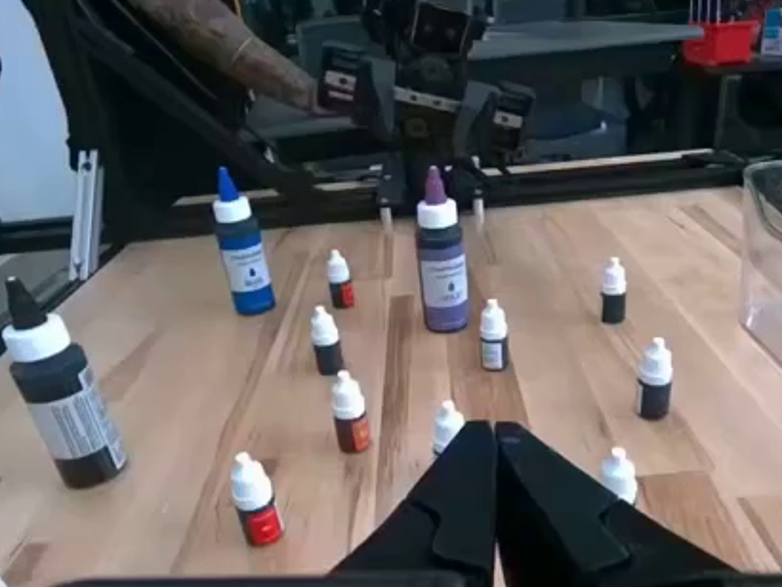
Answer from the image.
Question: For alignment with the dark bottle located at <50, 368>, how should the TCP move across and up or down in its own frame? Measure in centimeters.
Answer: Left 20.9 cm / down 6.8 cm

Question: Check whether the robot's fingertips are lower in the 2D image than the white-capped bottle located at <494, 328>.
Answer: Yes

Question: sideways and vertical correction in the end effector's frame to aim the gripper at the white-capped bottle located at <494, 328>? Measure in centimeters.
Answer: Right 2.6 cm / down 7.9 cm

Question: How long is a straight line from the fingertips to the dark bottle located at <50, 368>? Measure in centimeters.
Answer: ~29.1 cm

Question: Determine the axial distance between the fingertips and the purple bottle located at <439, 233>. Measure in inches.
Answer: ~13.2 in

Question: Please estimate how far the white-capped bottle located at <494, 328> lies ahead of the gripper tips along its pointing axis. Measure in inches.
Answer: ~11.1 in

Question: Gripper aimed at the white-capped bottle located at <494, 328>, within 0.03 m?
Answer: No

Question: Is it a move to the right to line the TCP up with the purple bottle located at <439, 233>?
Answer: No

